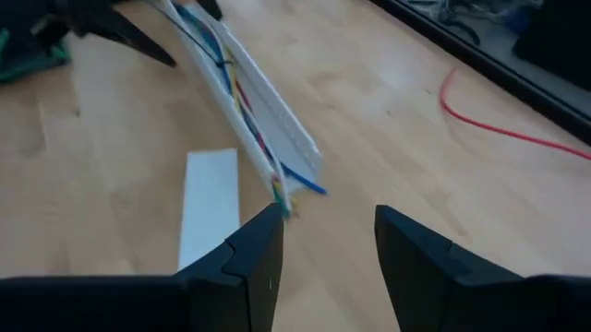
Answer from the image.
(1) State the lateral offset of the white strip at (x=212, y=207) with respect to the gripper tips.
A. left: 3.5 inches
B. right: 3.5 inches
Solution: A
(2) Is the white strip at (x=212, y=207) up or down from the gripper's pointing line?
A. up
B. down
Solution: B
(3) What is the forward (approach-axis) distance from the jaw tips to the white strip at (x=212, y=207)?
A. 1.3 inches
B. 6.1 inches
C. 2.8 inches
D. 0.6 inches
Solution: B
